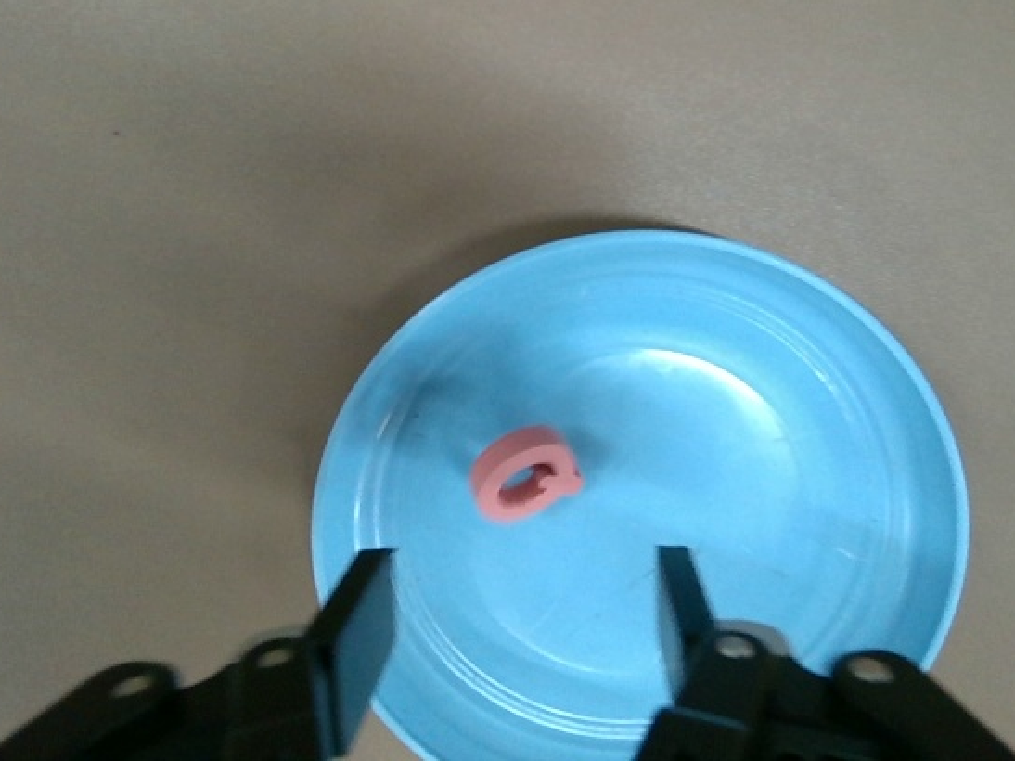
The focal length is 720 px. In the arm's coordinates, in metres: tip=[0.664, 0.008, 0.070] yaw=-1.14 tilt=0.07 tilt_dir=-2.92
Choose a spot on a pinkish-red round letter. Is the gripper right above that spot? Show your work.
Pinkish-red round letter: pixel (524, 476)
Going straight down, the gripper lands at: (536, 472)
Gap right in the image ≈ -0.004 m
Gap up in the image ≈ -0.004 m
Image right, in the arm's axes = (cos(yaw), sin(yaw)) = (cos(-1.14), sin(-1.14)) = (0.418, -0.909)
Image up, in the arm's axes = (-sin(yaw), cos(yaw)) = (0.909, 0.418)
Move = gap right × image right + gap up × image up = -0.004 × (0.418, -0.909) + (-0.004) × (0.909, 0.418) = (-0.005, 0.002) m
Goal = tip + move = (0.664, 0.008) + (-0.005, 0.002) = (0.659, 0.010) m
Length of the move = √((-0.005)² + 0.002²) = 0.005 m
Lined up (within 0.02 m)? 0.005 < 0.02, so yes
